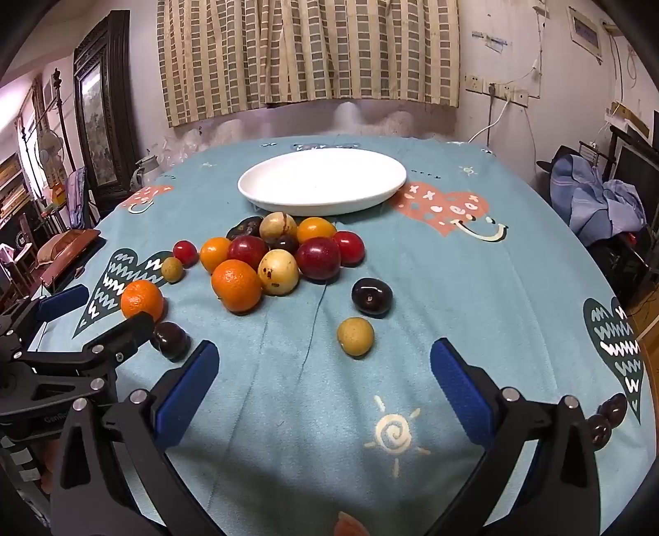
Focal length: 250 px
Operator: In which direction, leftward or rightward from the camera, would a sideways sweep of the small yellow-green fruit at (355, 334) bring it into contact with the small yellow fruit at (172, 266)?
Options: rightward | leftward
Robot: leftward
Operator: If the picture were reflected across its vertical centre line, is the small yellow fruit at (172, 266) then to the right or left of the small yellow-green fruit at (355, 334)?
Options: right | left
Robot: right
